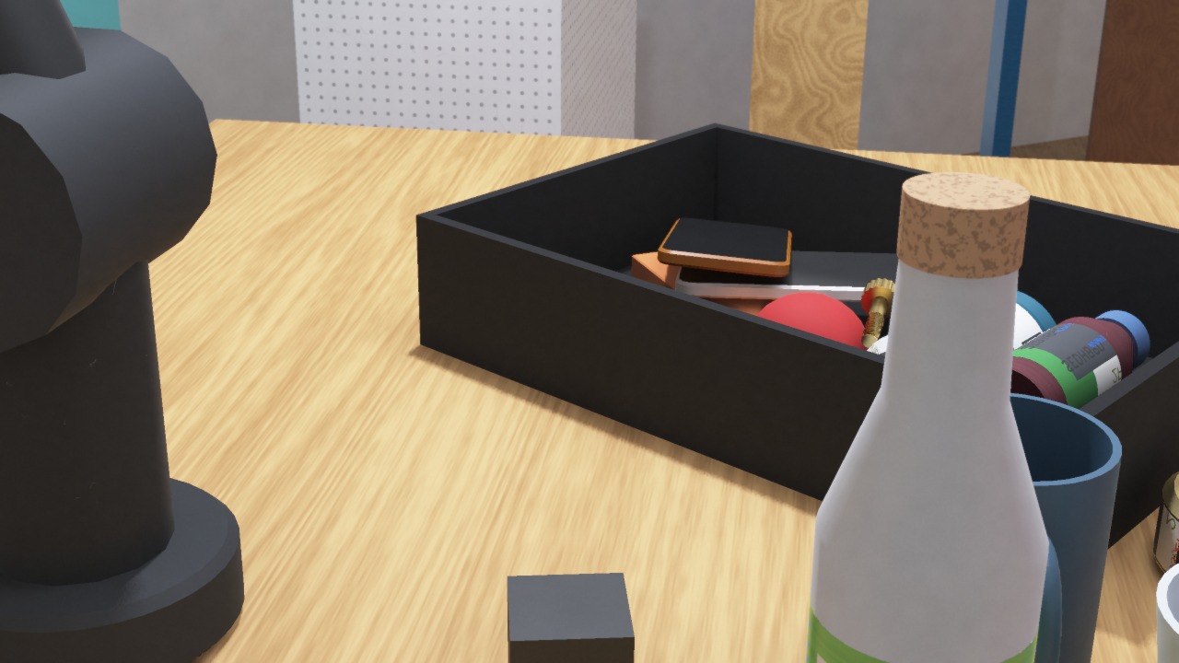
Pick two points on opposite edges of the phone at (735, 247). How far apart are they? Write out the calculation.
Real span ≈ 6.9 cm
Endpoints: (664, 240), (790, 253)
Span in the image = sqrt((790 - 664)^2 + (253 - 240)^2) = 127 px
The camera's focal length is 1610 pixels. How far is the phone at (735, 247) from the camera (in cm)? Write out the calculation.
Distance = focal length * real span / span in the image = 1610 * 6.9 / 127 = 87.5 cm
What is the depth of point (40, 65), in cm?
53.3
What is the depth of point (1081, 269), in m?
0.89
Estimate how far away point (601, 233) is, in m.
0.97
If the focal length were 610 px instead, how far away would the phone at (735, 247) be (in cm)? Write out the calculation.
Distance = focal length * real span / span in the image = 610 * 6.9 / 127 = 33.1 cm
